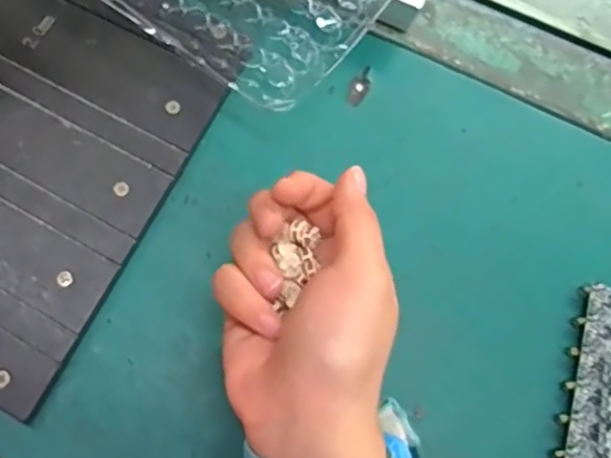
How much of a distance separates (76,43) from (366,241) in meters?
0.197

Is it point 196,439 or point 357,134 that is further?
point 357,134

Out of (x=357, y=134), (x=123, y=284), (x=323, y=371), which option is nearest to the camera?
(x=323, y=371)

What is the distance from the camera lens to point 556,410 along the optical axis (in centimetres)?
34.2

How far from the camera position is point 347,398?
0.242 m

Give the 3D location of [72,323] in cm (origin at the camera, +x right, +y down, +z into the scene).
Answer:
(-11.0, 4.5, 29.9)

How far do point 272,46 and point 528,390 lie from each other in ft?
0.676

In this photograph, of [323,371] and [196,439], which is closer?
[323,371]

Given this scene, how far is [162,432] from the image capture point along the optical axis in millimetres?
310

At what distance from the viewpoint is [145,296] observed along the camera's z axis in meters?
0.325

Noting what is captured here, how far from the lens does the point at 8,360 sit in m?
0.289

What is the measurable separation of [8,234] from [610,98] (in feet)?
1.093

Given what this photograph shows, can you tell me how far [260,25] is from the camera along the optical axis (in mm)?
332

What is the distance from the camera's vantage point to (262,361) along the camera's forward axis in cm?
26.2

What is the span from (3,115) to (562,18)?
0.323 meters

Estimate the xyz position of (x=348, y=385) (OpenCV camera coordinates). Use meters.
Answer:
(0.013, 0.053, 0.241)

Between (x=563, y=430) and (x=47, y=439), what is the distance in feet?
0.779

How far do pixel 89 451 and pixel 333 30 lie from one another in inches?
9.44

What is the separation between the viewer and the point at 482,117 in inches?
14.93

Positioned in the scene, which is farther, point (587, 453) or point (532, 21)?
point (532, 21)

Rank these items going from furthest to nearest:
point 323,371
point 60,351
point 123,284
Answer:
point 123,284
point 60,351
point 323,371

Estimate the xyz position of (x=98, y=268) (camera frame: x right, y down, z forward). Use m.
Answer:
(-0.100, 0.019, 0.307)

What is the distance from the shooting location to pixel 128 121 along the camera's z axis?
32.9 cm
